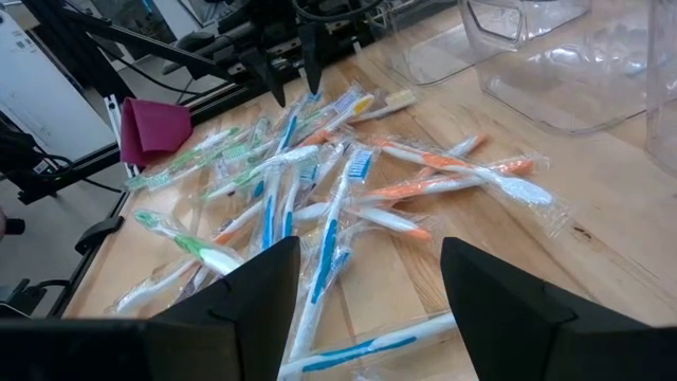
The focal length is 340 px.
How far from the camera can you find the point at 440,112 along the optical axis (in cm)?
35.4

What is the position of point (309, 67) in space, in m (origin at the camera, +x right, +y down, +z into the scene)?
(-0.035, -0.148, 0.406)

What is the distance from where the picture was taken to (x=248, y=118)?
562 millimetres

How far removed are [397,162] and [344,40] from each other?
0.391 metres

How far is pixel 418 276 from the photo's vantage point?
8.43 inches

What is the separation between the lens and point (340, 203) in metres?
0.252

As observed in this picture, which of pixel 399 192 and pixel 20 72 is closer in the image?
pixel 399 192

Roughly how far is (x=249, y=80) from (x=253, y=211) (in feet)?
1.310

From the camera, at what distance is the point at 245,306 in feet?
0.209

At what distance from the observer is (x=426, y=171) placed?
0.276 m

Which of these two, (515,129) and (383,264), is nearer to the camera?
(383,264)

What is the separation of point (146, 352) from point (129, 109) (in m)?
0.613

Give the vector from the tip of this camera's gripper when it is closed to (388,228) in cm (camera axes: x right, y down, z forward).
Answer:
(2.5, 0.7, 13.6)

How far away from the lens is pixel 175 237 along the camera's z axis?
0.310 meters

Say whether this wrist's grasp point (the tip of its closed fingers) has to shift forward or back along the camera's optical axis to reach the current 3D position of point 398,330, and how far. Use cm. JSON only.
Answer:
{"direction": "forward", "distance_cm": 7.2}

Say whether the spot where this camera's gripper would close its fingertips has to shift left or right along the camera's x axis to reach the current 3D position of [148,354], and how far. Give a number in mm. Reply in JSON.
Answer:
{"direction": "left", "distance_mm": 31}

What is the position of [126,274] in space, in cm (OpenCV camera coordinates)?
(-21.2, 8.2, 34.2)

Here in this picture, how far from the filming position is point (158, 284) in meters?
0.287

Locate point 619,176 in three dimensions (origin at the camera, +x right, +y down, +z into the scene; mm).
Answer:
(177, -10, 215)

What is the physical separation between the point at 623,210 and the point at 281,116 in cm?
40.8

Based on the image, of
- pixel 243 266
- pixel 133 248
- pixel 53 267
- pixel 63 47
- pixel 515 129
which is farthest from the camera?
pixel 53 267

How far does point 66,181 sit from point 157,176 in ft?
0.958

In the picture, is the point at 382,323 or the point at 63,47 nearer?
the point at 382,323

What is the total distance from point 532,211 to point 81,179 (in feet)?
2.458

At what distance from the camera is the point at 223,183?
1.309ft

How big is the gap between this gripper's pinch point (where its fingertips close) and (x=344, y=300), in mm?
123

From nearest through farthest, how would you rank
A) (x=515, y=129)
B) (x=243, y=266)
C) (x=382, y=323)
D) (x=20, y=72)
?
(x=243, y=266)
(x=382, y=323)
(x=515, y=129)
(x=20, y=72)
